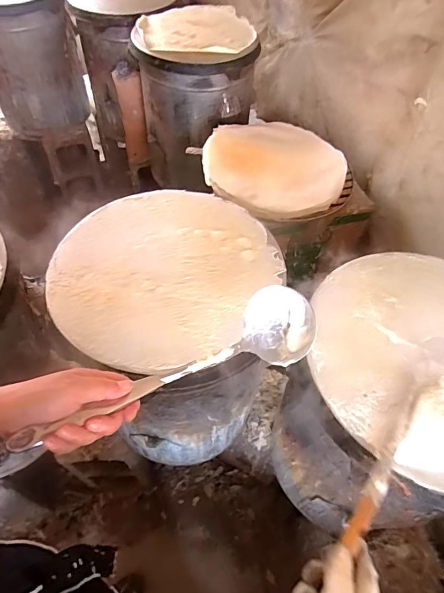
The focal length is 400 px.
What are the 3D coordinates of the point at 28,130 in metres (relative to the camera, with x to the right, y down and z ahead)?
(-0.886, -0.761, 1.818)

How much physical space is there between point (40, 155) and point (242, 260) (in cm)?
165.4

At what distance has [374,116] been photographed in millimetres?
1096

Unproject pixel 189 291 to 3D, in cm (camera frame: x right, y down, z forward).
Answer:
(-5.2, -0.9, 64.0)

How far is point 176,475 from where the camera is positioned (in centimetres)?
131.7

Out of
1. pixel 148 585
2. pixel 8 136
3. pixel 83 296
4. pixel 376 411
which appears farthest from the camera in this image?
pixel 8 136

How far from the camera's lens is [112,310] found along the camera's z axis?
2.026ft

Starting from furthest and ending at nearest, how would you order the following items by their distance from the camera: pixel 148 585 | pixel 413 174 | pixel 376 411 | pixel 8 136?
pixel 8 136 → pixel 148 585 → pixel 413 174 → pixel 376 411

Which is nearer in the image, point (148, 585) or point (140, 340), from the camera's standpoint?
point (140, 340)

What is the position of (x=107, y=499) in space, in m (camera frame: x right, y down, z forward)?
(-0.360, 0.638, 1.279)

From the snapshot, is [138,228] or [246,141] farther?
[246,141]

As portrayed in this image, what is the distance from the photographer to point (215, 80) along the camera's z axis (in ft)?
3.88

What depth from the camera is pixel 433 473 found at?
49.1 centimetres

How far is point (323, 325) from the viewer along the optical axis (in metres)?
0.60

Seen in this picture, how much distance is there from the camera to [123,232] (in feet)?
2.33

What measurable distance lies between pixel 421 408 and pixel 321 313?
18.3 centimetres

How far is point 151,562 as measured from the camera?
1.23 metres

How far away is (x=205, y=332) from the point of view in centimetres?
59.9

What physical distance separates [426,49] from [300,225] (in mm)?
483

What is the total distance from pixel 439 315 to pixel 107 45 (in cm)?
142.4

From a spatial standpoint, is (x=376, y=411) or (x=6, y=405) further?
(x=376, y=411)

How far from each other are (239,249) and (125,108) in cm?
111.9

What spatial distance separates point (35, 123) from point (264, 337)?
1.76 meters
